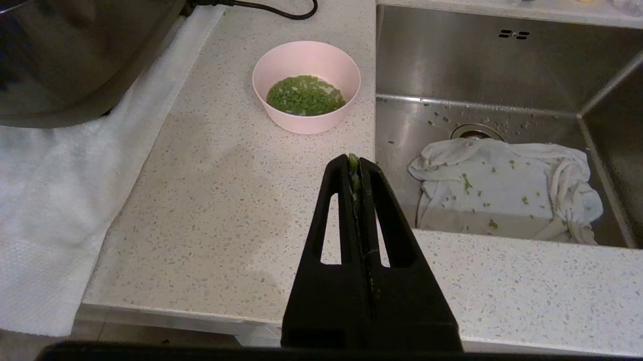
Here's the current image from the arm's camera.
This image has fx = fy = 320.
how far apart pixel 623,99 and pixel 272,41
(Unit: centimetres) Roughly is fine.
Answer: It's about 60 cm.
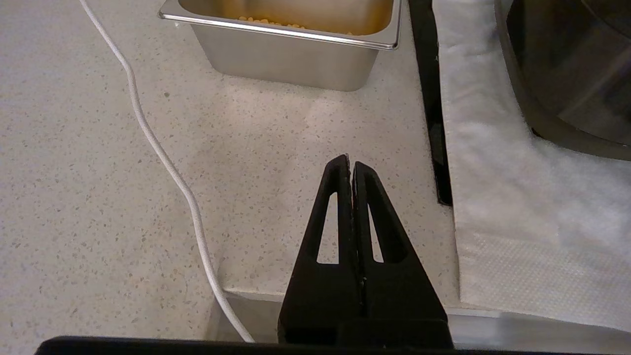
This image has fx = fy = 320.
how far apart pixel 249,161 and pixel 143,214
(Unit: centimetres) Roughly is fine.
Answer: It's about 11 cm.
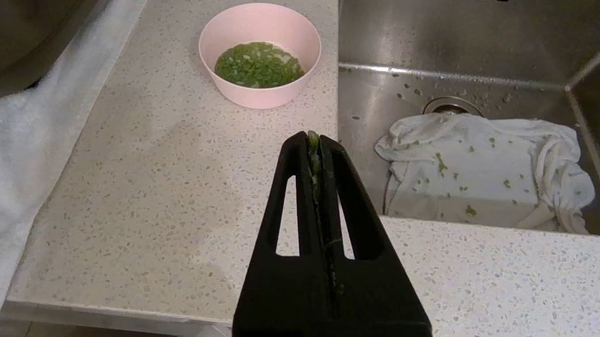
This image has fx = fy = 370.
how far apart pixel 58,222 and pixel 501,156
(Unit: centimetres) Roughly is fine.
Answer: It's about 59 cm.
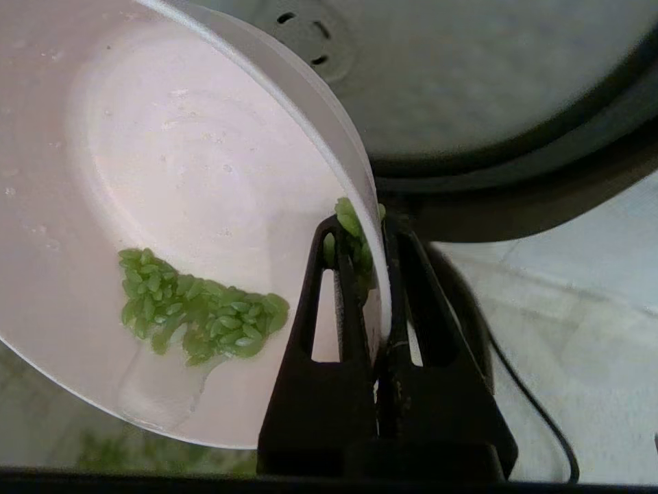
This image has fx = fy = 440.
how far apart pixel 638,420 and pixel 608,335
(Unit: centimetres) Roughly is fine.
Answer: It's about 8 cm.
